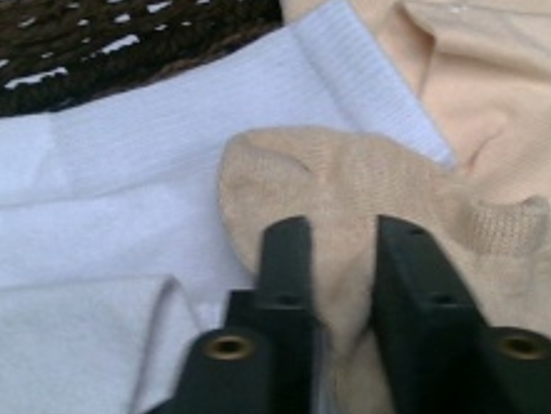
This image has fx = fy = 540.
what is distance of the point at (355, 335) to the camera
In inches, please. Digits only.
3.7
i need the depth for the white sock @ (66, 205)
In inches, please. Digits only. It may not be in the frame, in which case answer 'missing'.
5.7
